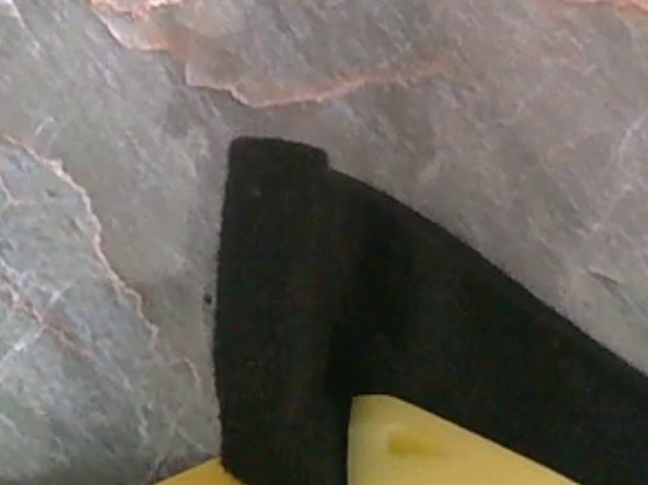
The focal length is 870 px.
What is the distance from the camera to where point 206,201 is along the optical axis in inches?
3.77

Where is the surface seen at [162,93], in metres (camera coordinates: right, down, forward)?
(-0.018, -0.016, 0.094)

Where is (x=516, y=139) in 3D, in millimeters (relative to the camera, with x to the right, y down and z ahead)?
(21, -11, 96)

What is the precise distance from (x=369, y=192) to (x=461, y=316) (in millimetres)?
17

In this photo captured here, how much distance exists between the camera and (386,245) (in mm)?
93

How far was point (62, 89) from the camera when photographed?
0.093 meters

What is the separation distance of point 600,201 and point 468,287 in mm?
18

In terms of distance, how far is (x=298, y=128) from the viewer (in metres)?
0.095

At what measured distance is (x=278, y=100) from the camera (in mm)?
94

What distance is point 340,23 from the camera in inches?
3.65

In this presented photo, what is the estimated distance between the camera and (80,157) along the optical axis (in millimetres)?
95

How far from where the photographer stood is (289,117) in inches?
3.72

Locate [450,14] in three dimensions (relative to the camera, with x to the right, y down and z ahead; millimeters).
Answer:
(14, -25, 93)

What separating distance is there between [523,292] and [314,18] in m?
0.038

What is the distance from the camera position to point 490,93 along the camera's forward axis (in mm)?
95

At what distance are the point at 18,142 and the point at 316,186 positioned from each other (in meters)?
0.033

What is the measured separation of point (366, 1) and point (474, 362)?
4.1 centimetres

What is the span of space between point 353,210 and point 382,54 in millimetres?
17
